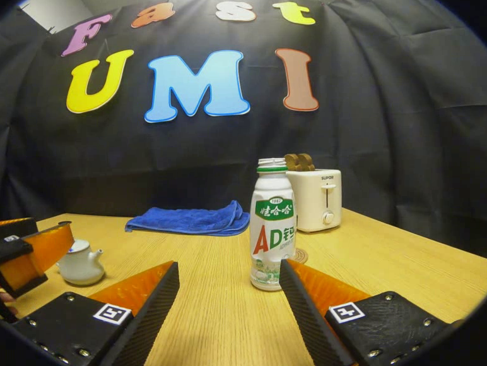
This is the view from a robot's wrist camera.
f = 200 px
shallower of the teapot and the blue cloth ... the teapot
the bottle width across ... 5.4 centimeters
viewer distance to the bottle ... 21.7 centimeters
